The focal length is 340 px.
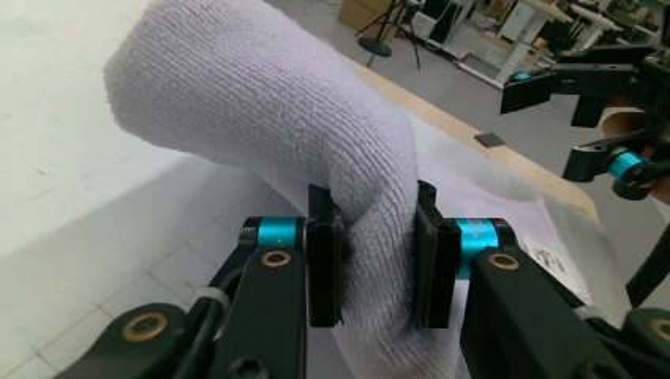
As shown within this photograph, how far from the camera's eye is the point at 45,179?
0.15 m

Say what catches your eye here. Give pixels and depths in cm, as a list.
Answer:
- towel (316,128): 8.4 cm

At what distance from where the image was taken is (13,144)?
0.525 ft

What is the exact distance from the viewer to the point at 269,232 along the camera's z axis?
8.1 cm

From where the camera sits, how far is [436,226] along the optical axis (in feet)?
0.25

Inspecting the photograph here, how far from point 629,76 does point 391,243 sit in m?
0.26

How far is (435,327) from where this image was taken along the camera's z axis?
0.08 meters

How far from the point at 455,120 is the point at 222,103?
0.38 meters

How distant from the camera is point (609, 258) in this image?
273 millimetres

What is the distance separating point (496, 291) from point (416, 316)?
0.092 ft

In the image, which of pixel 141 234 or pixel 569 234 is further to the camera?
pixel 569 234

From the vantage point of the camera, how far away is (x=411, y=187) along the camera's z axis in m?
0.09

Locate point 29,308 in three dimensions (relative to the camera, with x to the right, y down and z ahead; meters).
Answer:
(-0.104, 0.040, 0.115)

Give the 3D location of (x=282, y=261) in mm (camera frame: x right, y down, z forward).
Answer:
(-11, 14, 69)

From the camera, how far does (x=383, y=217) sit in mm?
82

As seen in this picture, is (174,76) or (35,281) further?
(35,281)

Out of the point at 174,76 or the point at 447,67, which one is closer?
the point at 174,76

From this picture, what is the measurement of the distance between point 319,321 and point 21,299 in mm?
110
